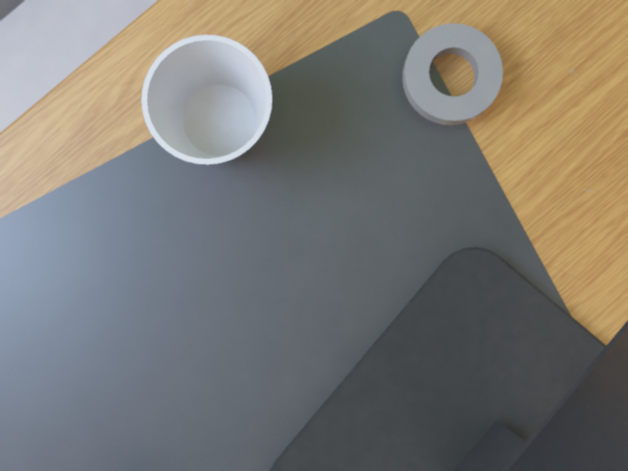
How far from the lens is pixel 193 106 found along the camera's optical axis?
2.329 ft

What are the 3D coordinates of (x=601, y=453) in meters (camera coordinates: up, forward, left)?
(-0.089, 0.441, -0.117)

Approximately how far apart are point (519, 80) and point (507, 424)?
0.736 ft

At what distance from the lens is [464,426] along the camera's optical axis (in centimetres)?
69.3

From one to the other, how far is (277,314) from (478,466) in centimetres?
16.2

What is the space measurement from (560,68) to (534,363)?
195 mm

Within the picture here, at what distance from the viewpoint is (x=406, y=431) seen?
2.275ft

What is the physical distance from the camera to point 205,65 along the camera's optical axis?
67.3 centimetres

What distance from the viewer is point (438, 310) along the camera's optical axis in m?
0.697

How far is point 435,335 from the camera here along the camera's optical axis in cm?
69.6

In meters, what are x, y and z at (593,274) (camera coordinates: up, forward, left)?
(-0.025, 0.709, -0.183)

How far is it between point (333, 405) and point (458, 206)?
0.503 feet

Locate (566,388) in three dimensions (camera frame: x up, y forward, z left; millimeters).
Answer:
(-98, 694, -162)

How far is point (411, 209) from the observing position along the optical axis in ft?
2.330

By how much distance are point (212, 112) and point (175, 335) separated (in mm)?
148

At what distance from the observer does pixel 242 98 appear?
2.330 ft

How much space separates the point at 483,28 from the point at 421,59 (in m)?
0.053

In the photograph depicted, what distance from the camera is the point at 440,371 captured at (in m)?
0.695
